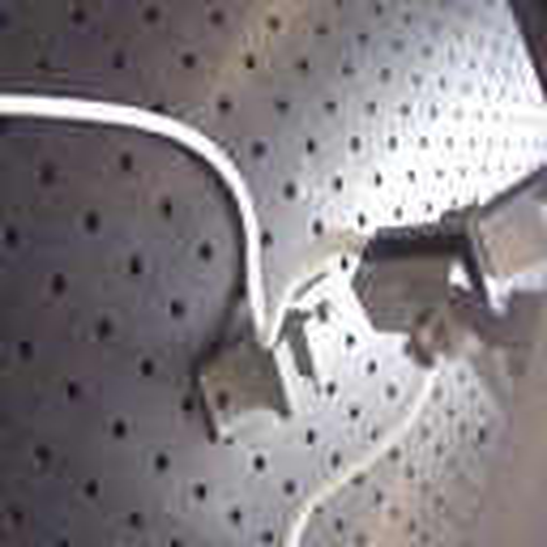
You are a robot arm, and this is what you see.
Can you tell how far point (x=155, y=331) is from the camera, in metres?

0.197 m

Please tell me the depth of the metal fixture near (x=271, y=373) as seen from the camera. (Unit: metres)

0.208 m

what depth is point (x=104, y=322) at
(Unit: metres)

0.194 m

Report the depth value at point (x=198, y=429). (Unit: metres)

0.210 m

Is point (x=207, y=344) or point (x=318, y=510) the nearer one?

point (x=207, y=344)

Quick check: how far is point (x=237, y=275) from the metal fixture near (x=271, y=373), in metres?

0.040 m

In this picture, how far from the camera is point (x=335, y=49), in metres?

0.255 m

